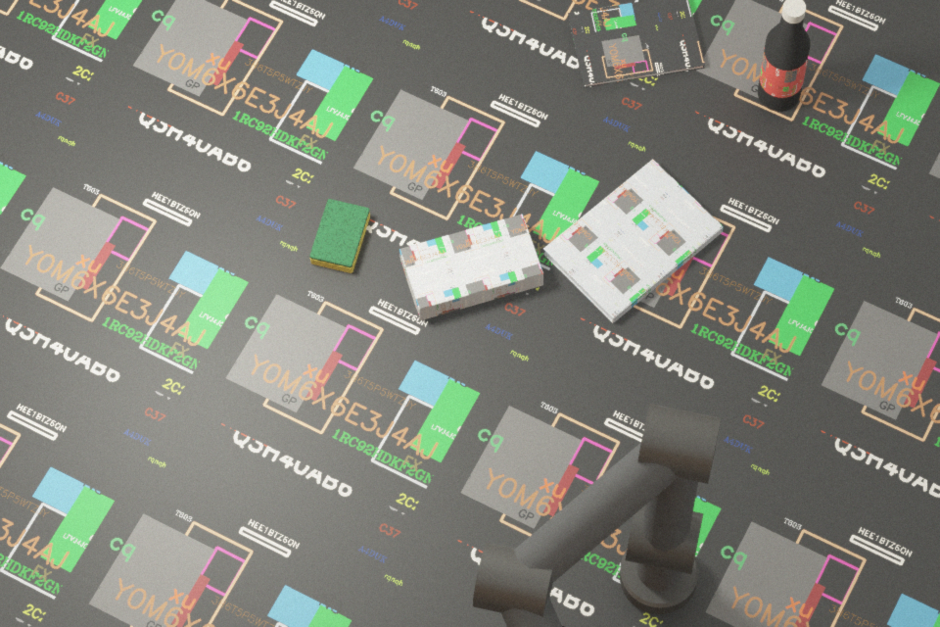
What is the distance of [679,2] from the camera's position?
12.374 ft

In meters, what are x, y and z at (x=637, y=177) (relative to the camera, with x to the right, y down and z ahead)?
(0.229, -0.185, 3.651)

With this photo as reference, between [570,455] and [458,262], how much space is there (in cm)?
30.3

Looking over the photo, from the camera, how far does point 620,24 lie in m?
3.759

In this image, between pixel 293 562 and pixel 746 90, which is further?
pixel 746 90

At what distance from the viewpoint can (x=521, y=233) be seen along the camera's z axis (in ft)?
11.793

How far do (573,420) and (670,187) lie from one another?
0.362m

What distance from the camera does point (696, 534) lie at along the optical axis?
3.251 m

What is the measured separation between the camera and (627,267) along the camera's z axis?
3.595m

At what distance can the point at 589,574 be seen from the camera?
11.273 feet

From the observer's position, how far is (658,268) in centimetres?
359.4

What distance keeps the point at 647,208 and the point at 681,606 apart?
56.4 centimetres

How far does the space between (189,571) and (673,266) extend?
2.499 feet

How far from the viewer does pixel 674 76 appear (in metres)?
3.733

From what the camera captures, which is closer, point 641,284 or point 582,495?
point 582,495

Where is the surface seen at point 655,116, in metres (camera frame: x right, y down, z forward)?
(0.257, -0.273, 3.708)

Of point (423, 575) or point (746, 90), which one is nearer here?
point (423, 575)
